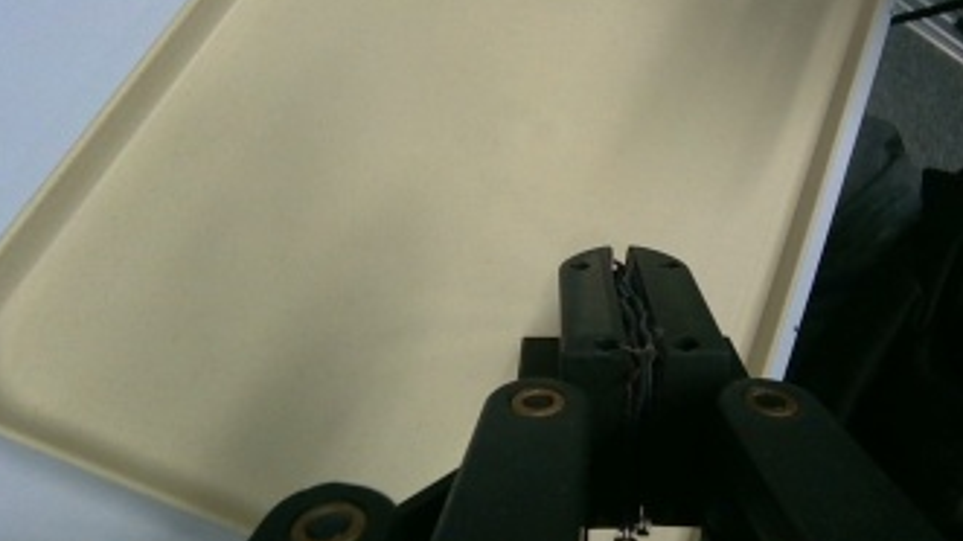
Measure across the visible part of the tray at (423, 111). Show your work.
Physical span ~ 30.7 cm
Edge pixels: (10, 231), (807, 231)
Apparent span = 807 - 10 = 797 px
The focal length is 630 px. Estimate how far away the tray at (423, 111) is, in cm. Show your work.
Depth = focal length * physical span / apparent span = 630 * 30.7 / 797 = 24.3 cm
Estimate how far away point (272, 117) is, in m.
0.243
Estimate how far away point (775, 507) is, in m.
0.058
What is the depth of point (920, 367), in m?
0.283
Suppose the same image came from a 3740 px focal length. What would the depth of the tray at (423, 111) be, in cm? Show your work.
Depth = focal length * physical span / apparent span = 3740 * 30.7 / 797 = 144.1 cm
